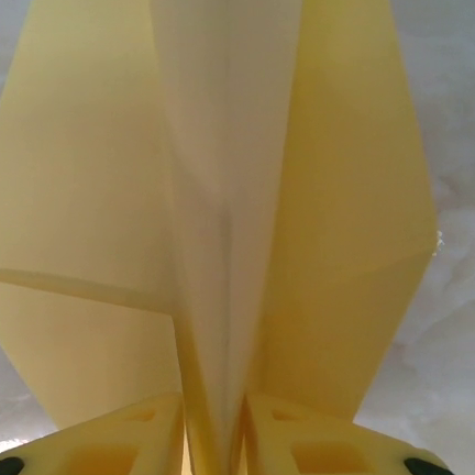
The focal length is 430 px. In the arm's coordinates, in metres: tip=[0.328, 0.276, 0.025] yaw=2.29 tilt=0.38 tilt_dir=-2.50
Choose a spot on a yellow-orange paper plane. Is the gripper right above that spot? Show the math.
Yellow-orange paper plane: pixel (223, 201)
Where the gripper would land: (214, 402)
Error right in the picture ≈ 0.002 m
Error up in the picture ≈ 0.046 m
Picture right, in the arm's axes = (cos(yaw), sin(yaw)) = (cos(2.29), sin(2.29)) = (-0.659, 0.752)
Picture up, in the arm's axes = (-sin(yaw), cos(yaw)) = (-0.752, -0.659)
Move = error right × picture right + error up × picture up = 0.002 × (-0.659, 0.752) + 0.046 × (-0.752, -0.659) = (-0.036, -0.029) m
Goal = tip + move = (0.328, 0.276) + (-0.036, -0.029) = (0.292, 0.247) m
Length of the move = √((-0.036)² + (-0.029)²) = 0.046 m
Lined up (within 0.02 m)? 0.046 ≥ 0.02, so no
